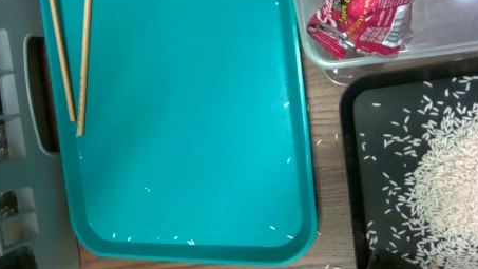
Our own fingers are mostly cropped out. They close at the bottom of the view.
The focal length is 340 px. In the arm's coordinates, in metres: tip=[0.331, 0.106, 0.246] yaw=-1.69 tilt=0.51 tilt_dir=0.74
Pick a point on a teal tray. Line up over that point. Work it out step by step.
Teal tray: pixel (188, 161)
Where the gripper would land: (303, 153)
Gap right in the image ≈ -0.123 m
Gap up in the image ≈ -0.018 m
Image right, in the arm's axes = (cos(yaw), sin(yaw)) = (cos(-1.69), sin(-1.69)) = (-0.119, -0.993)
Image up, in the arm's axes = (-sin(yaw), cos(yaw)) = (0.993, -0.119)
Move = gap right * image right + gap up * image up = -0.123 * (-0.119, -0.993) + (-0.018) * (0.993, -0.119) = (-0.003, 0.124) m
Goal = tip + move = (0.331, 0.106) + (-0.003, 0.124) = (0.328, 0.230) m
Length of the move = sqrt((-0.003)^2 + 0.124^2) = 0.124 m
Lined up already (within 0.02 m)? 0.124 >= 0.02, so no
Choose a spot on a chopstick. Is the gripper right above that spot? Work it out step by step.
Chopstick: pixel (71, 103)
Where the gripper would land: (303, 153)
Gap right in the image ≈ -0.283 m
Gap up in the image ≈ 0.044 m
Image right, in the arm's axes = (cos(yaw), sin(yaw)) = (cos(-1.69), sin(-1.69)) = (-0.119, -0.993)
Image up, in the arm's axes = (-sin(yaw), cos(yaw)) = (0.993, -0.119)
Move = gap right * image right + gap up * image up = -0.283 * (-0.119, -0.993) + 0.044 * (0.993, -0.119) = (0.077, 0.276) m
Goal = tip + move = (0.331, 0.106) + (0.077, 0.276) = (0.408, 0.382) m
Length of the move = sqrt(0.077^2 + 0.276^2) = 0.287 m
Lined up (within 0.02 m)? 0.287 >= 0.02, so no
